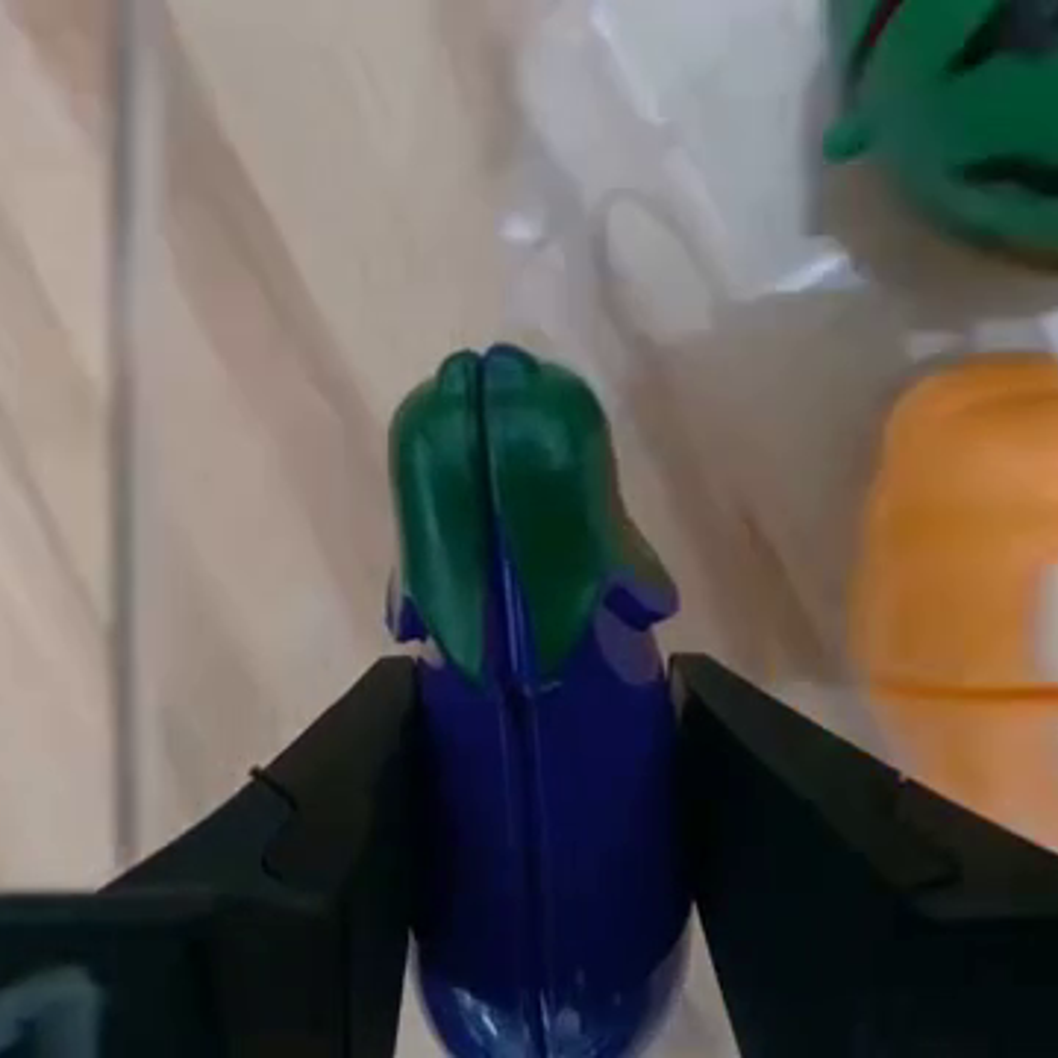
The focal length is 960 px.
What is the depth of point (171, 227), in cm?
16.8
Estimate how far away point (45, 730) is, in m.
0.20
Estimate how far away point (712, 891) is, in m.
0.09
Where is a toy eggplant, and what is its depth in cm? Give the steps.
Position in the image: (536, 592)
Endpoints: (422, 706), (668, 696)
Span in the image = sqrt((668 - 422)^2 + (706 - 696)^2) = 246 px
Physical span ≈ 2.2 cm
Depth = focal length * physical span / span in the image = 960 * 2.2 / 246 = 8.6 cm
